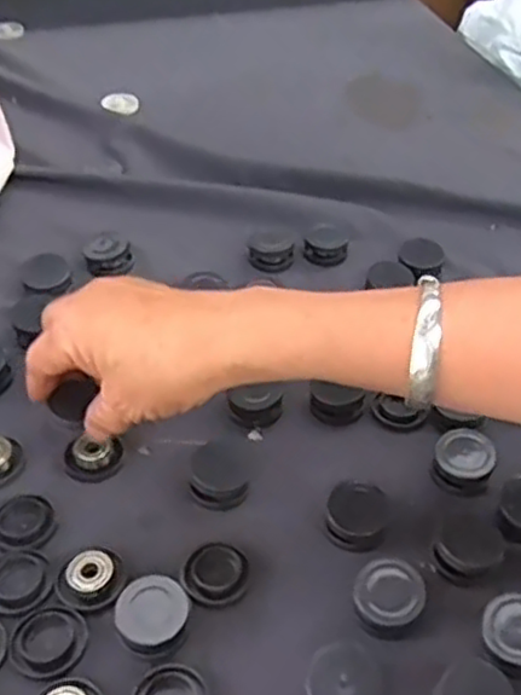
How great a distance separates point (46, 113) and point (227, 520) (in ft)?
1.500

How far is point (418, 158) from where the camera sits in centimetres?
70.6

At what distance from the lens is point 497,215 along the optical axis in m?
0.624

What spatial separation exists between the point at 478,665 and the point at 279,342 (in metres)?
0.167

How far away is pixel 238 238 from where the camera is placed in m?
0.601

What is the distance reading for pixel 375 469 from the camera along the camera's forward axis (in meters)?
0.452

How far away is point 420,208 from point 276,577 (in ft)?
1.116

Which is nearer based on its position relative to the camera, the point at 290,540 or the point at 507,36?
the point at 290,540

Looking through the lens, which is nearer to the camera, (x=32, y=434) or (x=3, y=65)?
(x=32, y=434)

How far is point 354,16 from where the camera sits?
937 mm

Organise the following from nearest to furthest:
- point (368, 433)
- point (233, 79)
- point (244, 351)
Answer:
point (244, 351), point (368, 433), point (233, 79)

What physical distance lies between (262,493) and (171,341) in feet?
0.401

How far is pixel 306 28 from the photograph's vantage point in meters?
0.910

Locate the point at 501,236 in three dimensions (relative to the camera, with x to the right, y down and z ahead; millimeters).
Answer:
(186, -86, 610)

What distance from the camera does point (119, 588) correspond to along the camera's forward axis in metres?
0.403

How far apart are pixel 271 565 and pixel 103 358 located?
0.137m

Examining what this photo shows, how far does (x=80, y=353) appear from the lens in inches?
14.96

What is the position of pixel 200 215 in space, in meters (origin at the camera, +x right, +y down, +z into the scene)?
(-0.046, -0.101, 0.619)

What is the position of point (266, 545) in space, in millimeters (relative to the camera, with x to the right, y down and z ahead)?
(3, 103, 422)

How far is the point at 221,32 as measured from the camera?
0.874 meters

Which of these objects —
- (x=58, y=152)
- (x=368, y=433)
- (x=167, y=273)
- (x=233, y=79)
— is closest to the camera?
(x=368, y=433)

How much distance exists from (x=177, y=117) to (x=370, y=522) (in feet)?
1.588

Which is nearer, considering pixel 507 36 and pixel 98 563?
pixel 98 563
